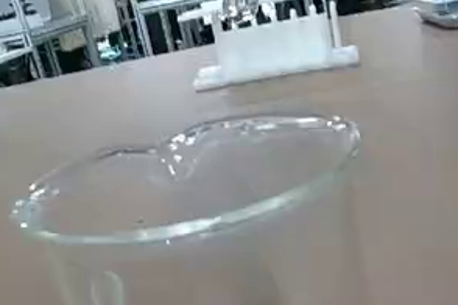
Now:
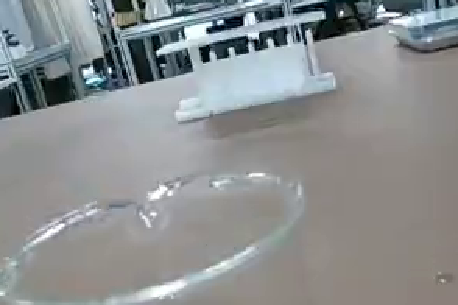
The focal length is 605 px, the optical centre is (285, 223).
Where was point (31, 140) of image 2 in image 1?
[48, 105]
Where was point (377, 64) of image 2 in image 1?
[401, 40]
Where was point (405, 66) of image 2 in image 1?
[430, 42]
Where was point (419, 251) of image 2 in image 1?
[447, 217]
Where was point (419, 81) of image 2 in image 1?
[444, 57]
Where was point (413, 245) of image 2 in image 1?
[441, 211]
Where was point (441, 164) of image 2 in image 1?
out of view
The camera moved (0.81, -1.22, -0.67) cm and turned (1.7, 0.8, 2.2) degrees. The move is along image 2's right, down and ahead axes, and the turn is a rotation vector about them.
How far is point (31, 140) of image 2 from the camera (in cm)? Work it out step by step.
In image 1: (48, 105)
Lens distortion: small
With the camera's turn undone = (48, 105) rotated by (-1.7, -0.8, -2.2) degrees = (35, 132)
Shift in y = 132 - 140 = -8 px, too small to triangulate
Depth ≈ 95.4 cm
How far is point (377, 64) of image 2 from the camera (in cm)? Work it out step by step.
In image 1: (401, 40)
Lens distortion: small
With the camera's turn undone = (401, 40) rotated by (-1.7, -0.8, -2.2) degrees = (385, 56)
Shift in x = 385 - 377 = 8 px, too small to triangulate
Depth ≈ 91.0 cm
